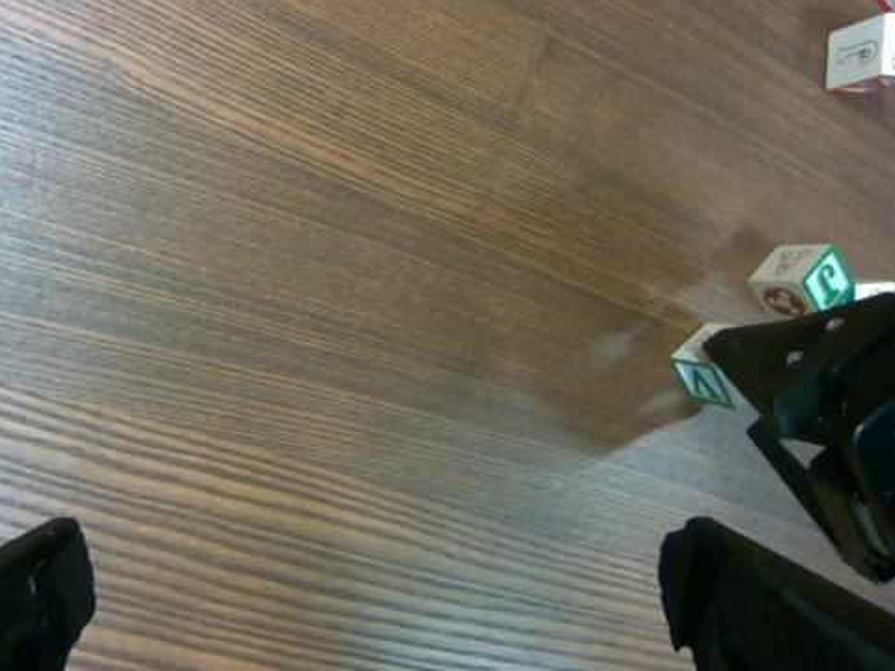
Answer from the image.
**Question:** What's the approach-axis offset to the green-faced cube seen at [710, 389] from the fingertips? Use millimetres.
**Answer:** roughly 190 millimetres

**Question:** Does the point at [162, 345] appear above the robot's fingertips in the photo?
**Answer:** yes

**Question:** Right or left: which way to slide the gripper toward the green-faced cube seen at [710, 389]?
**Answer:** right

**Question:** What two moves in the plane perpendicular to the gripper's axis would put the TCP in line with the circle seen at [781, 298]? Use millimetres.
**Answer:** right by 210 millimetres and down by 50 millimetres

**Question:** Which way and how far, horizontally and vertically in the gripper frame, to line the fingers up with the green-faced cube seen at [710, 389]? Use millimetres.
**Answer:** right by 164 millimetres and down by 86 millimetres

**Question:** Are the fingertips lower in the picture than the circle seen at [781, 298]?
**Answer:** yes

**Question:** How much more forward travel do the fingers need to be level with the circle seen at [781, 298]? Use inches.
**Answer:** roughly 8.8 inches

